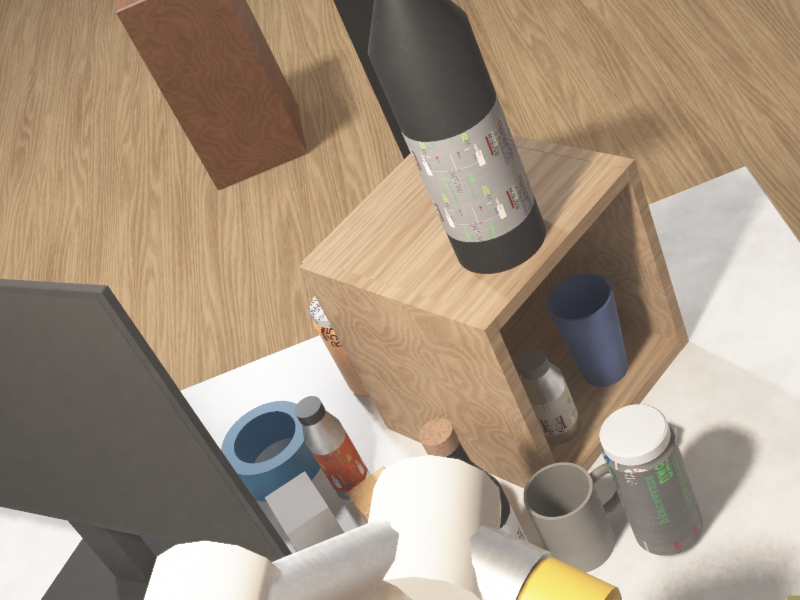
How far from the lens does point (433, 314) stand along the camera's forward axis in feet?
3.746

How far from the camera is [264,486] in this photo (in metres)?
1.386

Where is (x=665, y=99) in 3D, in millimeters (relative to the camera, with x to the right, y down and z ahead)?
(624, -471, 2949)

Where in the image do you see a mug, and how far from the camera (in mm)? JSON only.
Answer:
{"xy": [579, 528], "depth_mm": 1146}

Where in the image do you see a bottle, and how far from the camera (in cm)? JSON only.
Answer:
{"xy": [549, 397], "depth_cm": 124.9}

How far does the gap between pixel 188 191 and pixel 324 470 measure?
7.218ft

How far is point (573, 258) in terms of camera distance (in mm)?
1361

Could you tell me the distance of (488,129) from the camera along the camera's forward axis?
1.062m

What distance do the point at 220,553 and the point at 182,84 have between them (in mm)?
2586

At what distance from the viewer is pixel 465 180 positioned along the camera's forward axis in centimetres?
108.1

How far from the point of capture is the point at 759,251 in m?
1.415

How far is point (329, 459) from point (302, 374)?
0.242 m

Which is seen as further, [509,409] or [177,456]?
[509,409]

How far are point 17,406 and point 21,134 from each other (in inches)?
122.98

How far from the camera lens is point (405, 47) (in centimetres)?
100.4

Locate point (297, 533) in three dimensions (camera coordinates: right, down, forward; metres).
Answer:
(-0.106, 0.241, 1.296)

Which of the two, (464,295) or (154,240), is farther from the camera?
(154,240)

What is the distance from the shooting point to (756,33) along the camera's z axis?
3012mm
